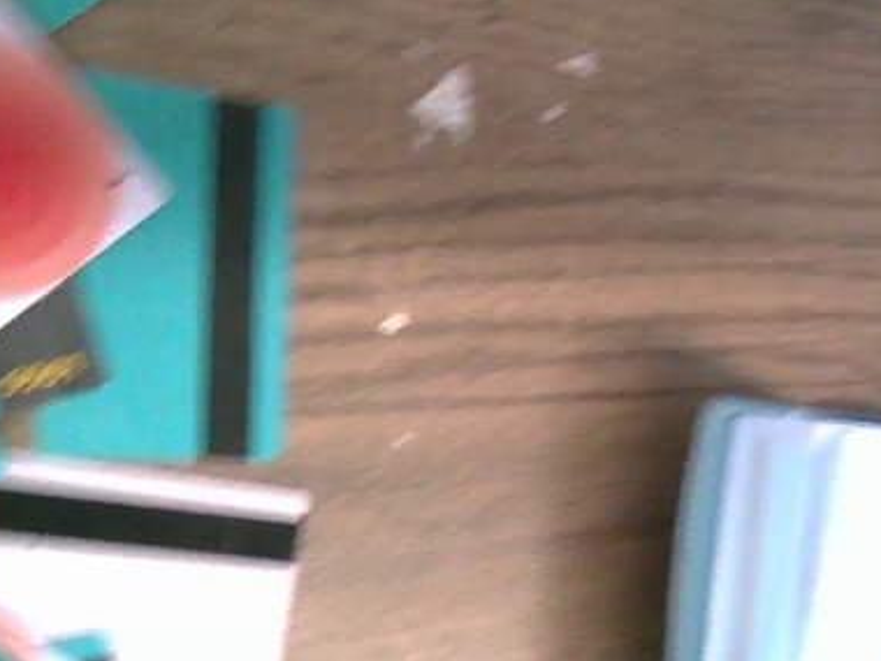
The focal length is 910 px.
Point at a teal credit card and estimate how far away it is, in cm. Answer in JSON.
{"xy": [188, 293], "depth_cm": 20.9}
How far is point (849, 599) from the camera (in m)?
0.30
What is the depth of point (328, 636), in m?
0.23
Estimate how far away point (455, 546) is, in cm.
24.8
